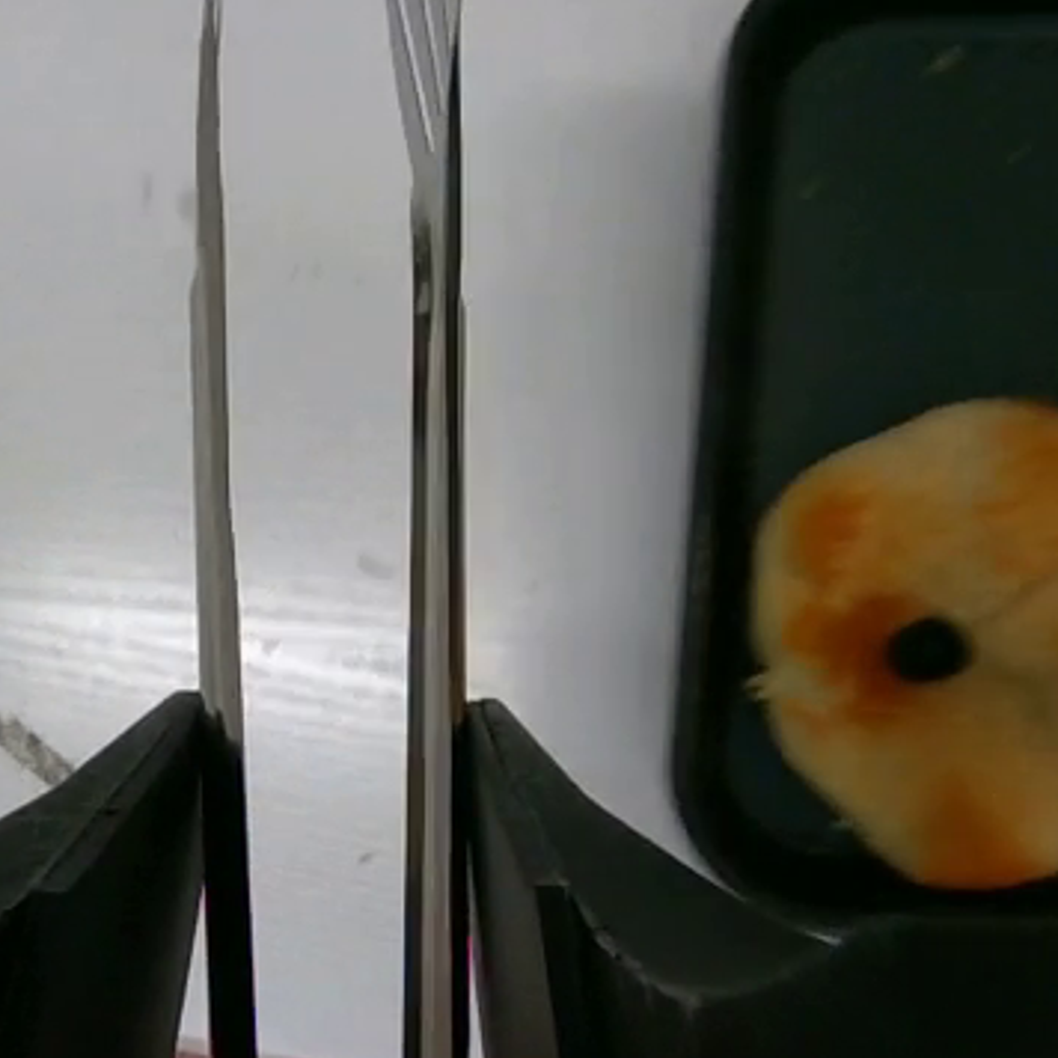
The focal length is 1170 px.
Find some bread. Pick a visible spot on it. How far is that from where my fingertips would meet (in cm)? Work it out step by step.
Where the fingertips would meet: pixel (334, 721), depth ≈ 14.9 cm
Bread: pixel (1023, 634), depth ≈ 24.7 cm
Forward = object depth - fingertip depth = 24.7 - 14.9 = 9.8 cm
Right of the fingertips ≈ 14.3 cm
Down from the fingertips ≈ -0.6 cm
Straight-line distance = √(forward² + right² + down²) = √(9.8² + 14.3² + (-0.6)²) = 17.3 cm
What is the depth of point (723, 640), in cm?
28.9
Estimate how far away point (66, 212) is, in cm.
34.2
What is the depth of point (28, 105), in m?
0.34
